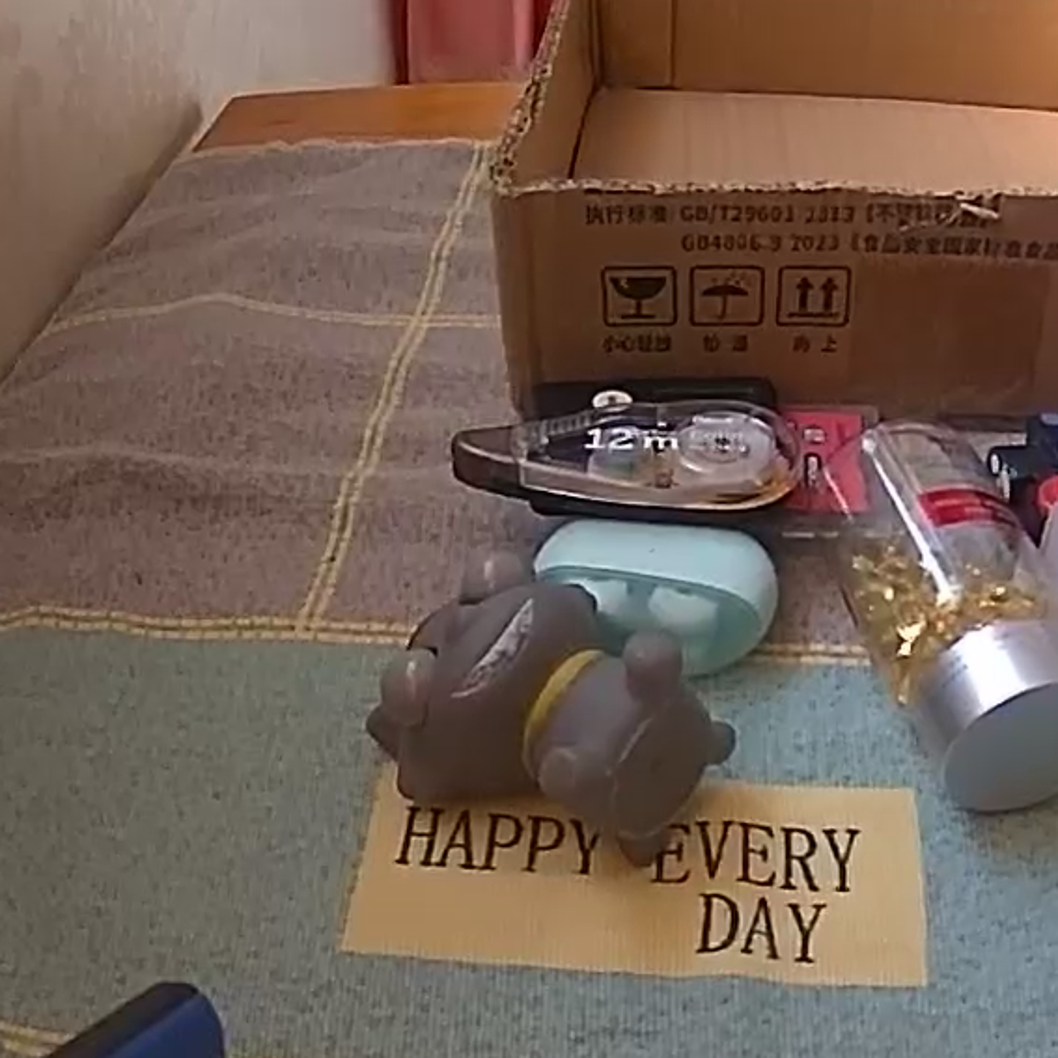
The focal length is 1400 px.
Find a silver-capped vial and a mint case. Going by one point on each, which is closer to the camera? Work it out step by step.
Silver-capped vial: at (967, 631), depth ≈ 29.2 cm
Mint case: at (678, 594), depth ≈ 32.9 cm
Depths: 29.2 < 32.9
Closer to the camera: silver-capped vial
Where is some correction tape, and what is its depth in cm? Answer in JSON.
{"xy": [640, 454], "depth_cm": 35.0}
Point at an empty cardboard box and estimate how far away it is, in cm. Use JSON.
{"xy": [930, 267], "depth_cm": 37.2}
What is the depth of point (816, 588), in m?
0.36
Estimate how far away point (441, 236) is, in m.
0.49
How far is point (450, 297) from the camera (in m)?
0.47
